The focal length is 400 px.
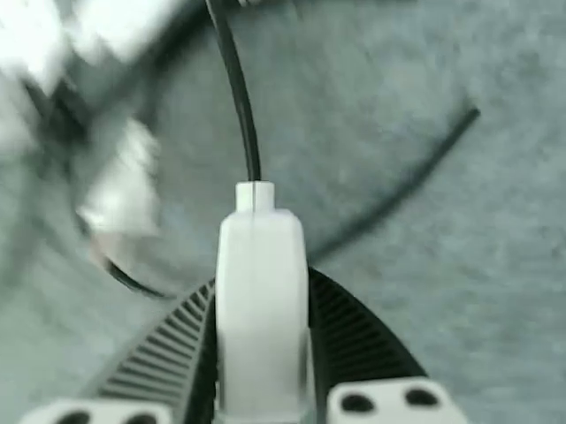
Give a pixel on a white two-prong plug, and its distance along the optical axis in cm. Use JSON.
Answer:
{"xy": [257, 233], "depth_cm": 10.9}

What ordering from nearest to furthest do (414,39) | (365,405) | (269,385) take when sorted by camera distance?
1. (365,405)
2. (269,385)
3. (414,39)

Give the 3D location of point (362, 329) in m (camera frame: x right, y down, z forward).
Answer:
(0.019, 0.028, 0.094)

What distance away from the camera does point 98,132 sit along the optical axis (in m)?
0.159

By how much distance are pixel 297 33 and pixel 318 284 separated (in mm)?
99

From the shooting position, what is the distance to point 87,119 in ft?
0.518

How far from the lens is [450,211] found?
6.28 inches

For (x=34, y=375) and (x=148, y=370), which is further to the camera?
(x=34, y=375)

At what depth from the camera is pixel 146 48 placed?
0.156 m

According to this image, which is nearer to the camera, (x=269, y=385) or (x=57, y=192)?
(x=269, y=385)

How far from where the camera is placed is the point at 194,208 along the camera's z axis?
6.33 inches

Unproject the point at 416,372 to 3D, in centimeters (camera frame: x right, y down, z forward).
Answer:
(2.7, 3.2, 8.1)

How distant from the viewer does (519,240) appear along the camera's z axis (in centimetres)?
16.1

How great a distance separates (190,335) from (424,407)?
0.051 meters

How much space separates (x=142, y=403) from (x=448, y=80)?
14.9 cm

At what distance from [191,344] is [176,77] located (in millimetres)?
109

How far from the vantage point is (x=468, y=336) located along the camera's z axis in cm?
16.5

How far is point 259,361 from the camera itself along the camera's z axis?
0.331ft
